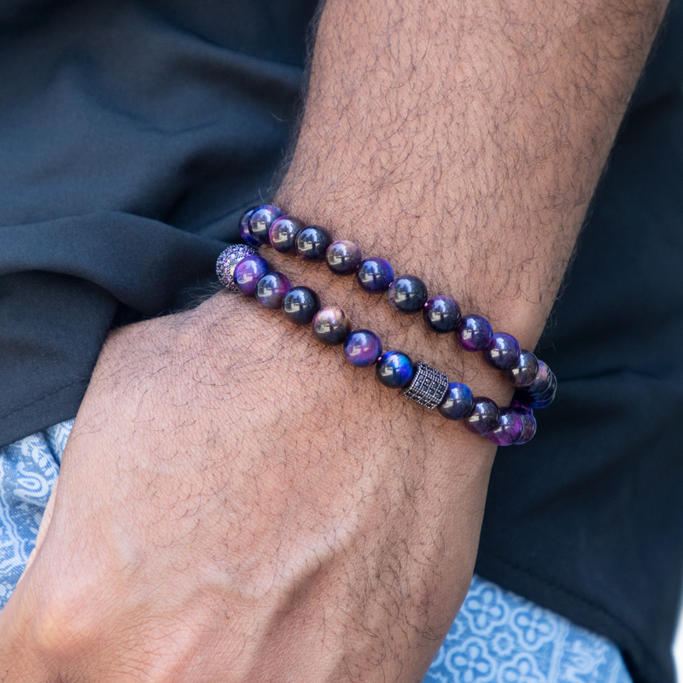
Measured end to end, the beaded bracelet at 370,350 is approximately 7.5 centimetres.
